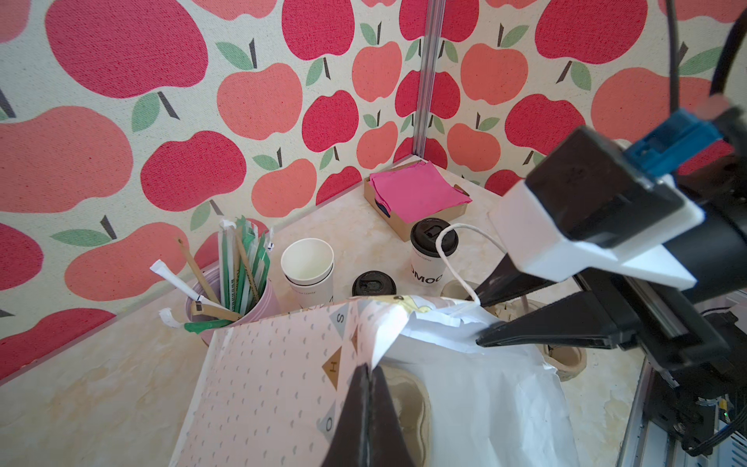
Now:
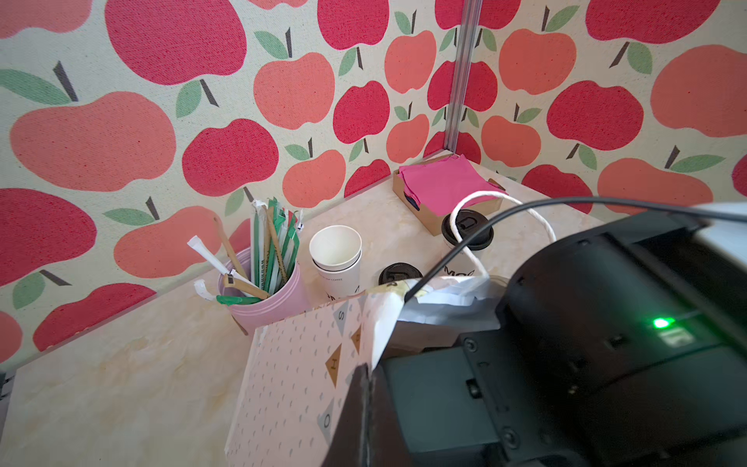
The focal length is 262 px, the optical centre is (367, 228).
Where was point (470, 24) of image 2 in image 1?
[433, 35]
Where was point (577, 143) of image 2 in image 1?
[531, 150]
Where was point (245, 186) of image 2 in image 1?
[211, 199]
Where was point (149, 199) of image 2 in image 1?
[104, 217]
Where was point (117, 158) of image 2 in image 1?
[65, 177]
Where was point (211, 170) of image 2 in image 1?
[173, 184]
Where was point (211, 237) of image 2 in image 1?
[174, 255]
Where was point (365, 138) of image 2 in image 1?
[335, 146]
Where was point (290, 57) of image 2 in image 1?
[254, 68]
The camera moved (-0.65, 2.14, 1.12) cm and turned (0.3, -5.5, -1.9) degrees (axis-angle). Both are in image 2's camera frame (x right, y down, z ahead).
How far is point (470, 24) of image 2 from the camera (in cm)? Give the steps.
Match in image 1: (433, 35)
Lens distortion: small, but non-square pixels can throw off triangulation
Depth by eye: about 73.5 cm
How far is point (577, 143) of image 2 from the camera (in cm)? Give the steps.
Match in image 1: (531, 150)
Lens distortion: small
With the camera's turn undone = (531, 150) rotated by (-0.3, 5.5, 1.9) degrees = (571, 152)
Shift in y = 152 - 143 = 9 px, too small to triangulate
Depth by eye: about 66.3 cm
